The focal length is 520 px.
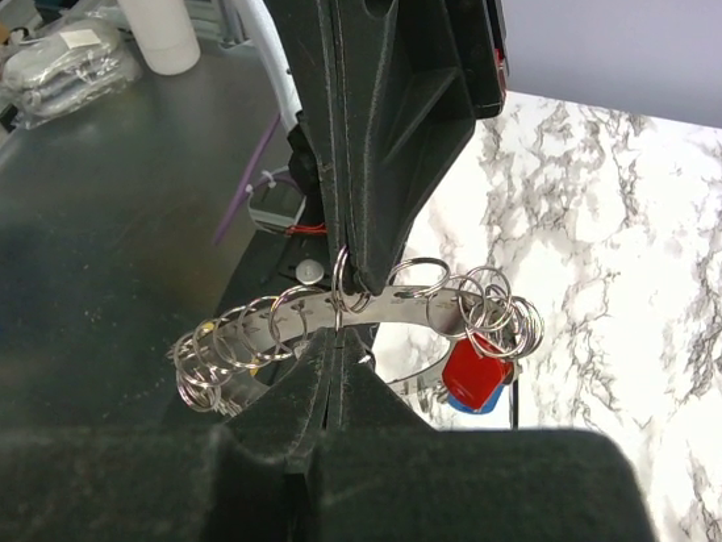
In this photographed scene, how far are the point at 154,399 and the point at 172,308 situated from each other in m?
0.095

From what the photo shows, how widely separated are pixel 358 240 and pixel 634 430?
41.3cm

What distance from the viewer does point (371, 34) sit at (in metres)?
0.136

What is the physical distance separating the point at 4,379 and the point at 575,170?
25.47 inches

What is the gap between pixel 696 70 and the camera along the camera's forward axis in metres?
0.618

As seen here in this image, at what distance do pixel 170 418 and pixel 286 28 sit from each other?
16.26 inches

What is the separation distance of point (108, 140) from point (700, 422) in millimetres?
722

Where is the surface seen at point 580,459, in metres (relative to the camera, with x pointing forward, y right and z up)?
(0.033, 0.014, -0.012)

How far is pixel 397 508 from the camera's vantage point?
0.101 ft

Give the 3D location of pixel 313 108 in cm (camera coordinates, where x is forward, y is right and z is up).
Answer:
(14.6, -1.3, 4.6)

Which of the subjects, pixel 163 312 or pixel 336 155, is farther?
pixel 163 312

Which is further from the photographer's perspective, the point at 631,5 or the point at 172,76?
the point at 172,76

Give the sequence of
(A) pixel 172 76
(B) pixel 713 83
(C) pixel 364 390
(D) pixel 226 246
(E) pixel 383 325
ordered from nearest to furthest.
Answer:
(C) pixel 364 390
(E) pixel 383 325
(D) pixel 226 246
(B) pixel 713 83
(A) pixel 172 76

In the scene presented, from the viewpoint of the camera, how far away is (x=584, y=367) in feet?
1.575

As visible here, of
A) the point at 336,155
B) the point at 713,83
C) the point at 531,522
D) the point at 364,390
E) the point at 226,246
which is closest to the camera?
the point at 531,522

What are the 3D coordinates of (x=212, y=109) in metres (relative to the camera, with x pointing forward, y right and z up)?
(0.680, -0.196, 0.213)

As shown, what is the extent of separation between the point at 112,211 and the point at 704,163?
0.694 meters

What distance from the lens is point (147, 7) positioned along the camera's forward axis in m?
0.630

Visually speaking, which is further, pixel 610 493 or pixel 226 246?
pixel 226 246

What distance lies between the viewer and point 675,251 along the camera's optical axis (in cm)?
54.1

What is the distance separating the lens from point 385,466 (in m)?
0.032

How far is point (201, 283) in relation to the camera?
543mm

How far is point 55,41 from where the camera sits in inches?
25.84
